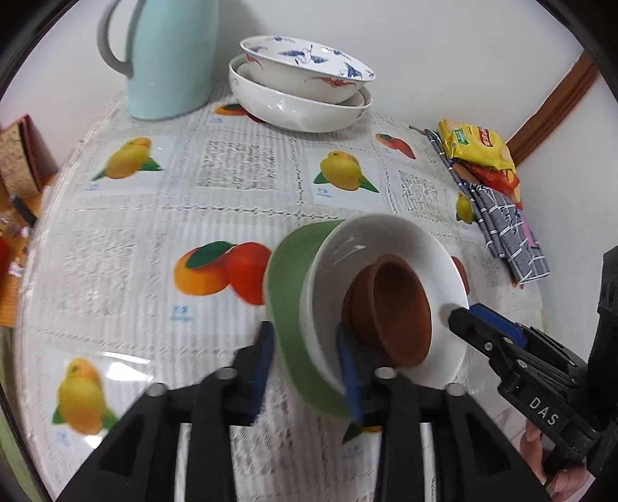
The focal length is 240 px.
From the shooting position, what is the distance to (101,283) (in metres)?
0.138

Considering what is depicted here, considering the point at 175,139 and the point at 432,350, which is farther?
the point at 175,139

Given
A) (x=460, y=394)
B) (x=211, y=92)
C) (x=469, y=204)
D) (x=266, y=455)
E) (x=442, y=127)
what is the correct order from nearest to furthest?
(x=460, y=394)
(x=266, y=455)
(x=211, y=92)
(x=469, y=204)
(x=442, y=127)

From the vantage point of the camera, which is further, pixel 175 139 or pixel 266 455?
pixel 175 139

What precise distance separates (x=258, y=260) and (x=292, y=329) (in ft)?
0.237

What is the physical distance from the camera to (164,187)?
186mm

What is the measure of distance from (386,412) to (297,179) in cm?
22.2

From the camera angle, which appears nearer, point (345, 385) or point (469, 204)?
point (345, 385)

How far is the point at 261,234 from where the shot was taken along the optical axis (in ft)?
0.647

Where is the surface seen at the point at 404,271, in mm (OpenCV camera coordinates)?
(65, 2, 146)

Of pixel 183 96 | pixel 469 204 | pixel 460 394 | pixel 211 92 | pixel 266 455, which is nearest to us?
pixel 460 394

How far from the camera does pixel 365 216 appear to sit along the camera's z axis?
0.451 ft

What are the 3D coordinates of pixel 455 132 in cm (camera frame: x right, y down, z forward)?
(30.1, -27.3, 34.8)

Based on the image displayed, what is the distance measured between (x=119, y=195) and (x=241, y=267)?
0.478ft

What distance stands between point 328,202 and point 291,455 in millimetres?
229

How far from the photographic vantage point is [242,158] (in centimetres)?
22.6

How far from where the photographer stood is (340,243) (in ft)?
0.453

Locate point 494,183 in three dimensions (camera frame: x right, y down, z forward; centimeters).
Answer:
(43.2, -19.4, 38.8)

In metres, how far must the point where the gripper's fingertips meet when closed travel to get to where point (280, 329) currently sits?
0.015

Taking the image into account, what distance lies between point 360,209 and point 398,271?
0.393 ft

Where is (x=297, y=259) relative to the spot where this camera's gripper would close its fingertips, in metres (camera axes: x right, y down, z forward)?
(-0.005, -0.041, 0.027)

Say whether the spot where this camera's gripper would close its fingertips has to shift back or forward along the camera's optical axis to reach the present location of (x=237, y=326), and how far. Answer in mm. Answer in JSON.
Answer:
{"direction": "forward", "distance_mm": 32}

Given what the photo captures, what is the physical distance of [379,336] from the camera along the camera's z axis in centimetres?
11.0

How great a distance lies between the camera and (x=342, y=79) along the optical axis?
0.621 ft

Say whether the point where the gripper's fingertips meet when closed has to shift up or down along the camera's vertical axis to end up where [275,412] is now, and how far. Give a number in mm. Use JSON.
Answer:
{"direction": "down", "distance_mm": 67}

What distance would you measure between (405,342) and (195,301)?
14.8 cm

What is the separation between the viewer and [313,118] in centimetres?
22.2
